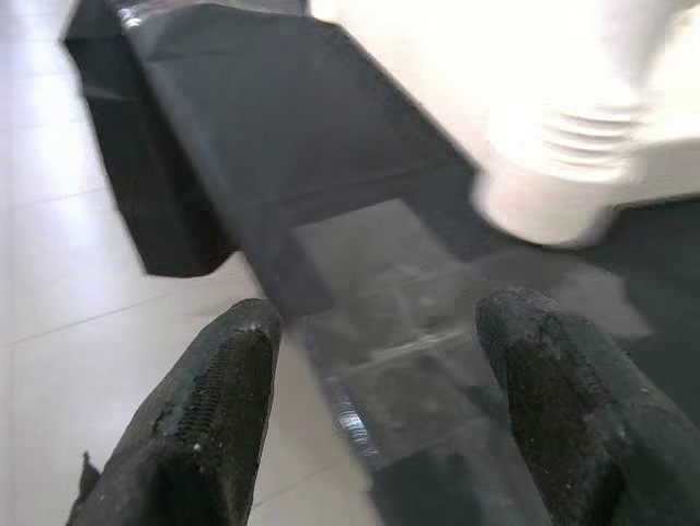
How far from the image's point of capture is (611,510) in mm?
60

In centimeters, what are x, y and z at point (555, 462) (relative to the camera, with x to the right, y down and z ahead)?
(3.2, 3.1, 6.7)

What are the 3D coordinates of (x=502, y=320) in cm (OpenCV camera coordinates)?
(3.0, 1.1, 8.5)

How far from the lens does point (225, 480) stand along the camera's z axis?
64 mm

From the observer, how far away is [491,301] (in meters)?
0.091

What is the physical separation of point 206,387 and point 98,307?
3.025ft

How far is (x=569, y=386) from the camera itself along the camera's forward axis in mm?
66

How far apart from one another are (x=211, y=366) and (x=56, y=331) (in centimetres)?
93.7

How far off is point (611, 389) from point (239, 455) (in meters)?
0.057

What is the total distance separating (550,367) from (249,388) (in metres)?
0.050

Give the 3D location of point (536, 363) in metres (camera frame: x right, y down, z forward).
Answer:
(0.031, 0.017, 0.073)

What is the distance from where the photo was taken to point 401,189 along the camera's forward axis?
1.037ft

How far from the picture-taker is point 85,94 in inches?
22.40

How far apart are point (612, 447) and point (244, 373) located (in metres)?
0.056

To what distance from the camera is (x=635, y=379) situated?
0.203 feet

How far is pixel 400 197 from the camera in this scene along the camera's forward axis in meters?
0.308

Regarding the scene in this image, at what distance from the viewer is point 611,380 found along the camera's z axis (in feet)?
0.203
